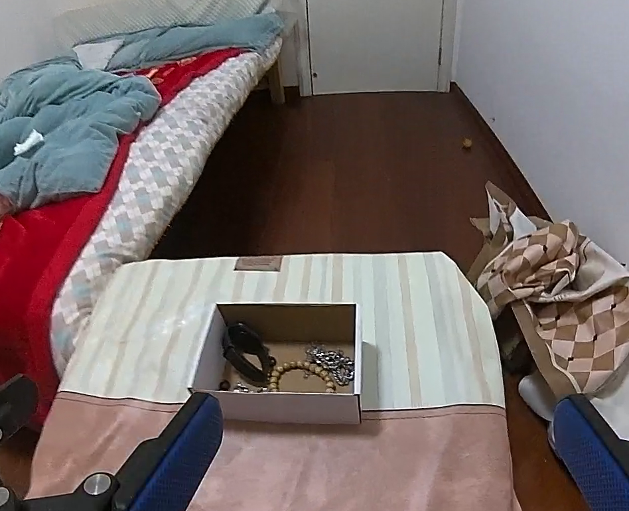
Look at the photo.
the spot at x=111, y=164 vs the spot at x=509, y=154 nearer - the spot at x=111, y=164
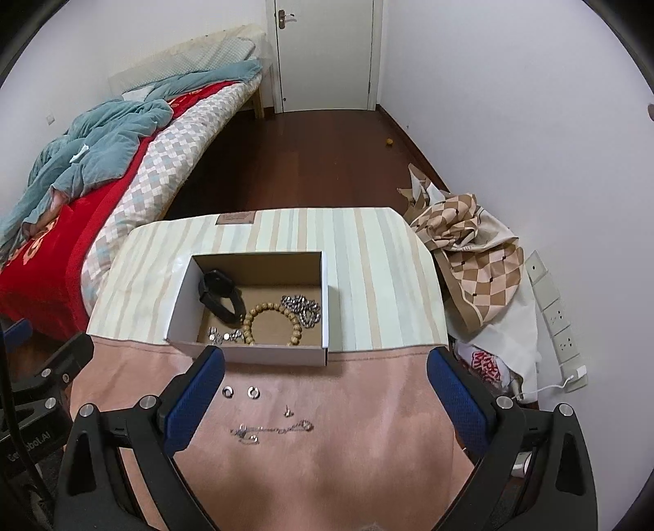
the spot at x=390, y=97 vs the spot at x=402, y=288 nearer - the spot at x=402, y=288
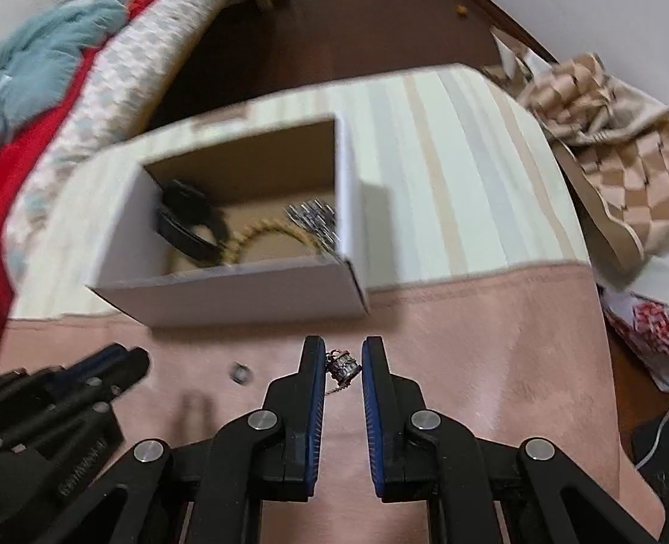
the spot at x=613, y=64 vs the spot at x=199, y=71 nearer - the spot at x=613, y=64
